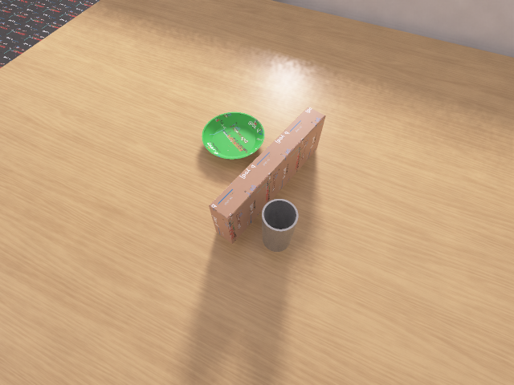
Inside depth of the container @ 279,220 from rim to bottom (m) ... 0.064m
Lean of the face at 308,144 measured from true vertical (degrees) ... 0°
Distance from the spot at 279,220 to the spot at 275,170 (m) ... 0.067m
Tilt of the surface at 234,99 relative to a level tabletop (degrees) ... 0°
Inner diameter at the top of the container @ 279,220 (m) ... 0.036m
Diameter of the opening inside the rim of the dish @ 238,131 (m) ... 0.095m
